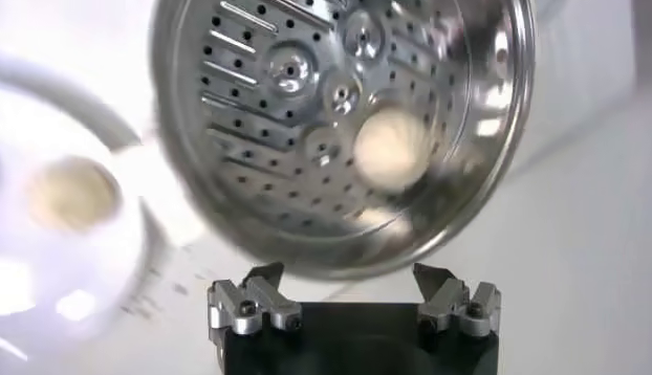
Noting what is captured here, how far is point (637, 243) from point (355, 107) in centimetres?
35.2

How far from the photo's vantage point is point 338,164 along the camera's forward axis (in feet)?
1.107

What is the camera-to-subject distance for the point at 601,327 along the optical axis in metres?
0.371

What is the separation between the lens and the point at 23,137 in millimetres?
354

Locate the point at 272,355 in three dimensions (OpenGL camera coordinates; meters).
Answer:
(-0.021, -0.065, -0.132)

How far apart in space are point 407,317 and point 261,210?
0.197 m

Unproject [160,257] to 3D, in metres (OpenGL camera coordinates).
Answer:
(-0.207, -0.087, -0.432)

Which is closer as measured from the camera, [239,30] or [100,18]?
[239,30]

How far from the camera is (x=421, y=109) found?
35.5 centimetres

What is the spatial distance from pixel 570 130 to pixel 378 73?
41.4cm

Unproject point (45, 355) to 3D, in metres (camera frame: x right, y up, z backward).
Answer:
(-0.332, -0.199, -0.410)

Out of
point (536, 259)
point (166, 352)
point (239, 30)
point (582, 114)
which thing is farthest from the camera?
point (582, 114)

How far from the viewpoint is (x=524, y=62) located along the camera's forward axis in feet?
0.986

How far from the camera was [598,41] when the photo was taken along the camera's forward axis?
0.629 m

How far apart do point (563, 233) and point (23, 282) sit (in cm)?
64.0

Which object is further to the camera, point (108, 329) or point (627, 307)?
point (108, 329)

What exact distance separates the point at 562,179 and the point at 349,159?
0.348m

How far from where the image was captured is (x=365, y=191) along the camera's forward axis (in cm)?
35.3

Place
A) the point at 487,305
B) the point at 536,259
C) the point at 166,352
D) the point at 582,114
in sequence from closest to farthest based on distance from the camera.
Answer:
the point at 487,305, the point at 536,259, the point at 166,352, the point at 582,114

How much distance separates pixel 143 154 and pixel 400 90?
305 millimetres

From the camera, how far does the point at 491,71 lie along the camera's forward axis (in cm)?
33.3

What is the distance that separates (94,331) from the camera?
0.422 metres

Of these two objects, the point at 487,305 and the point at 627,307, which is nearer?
the point at 487,305
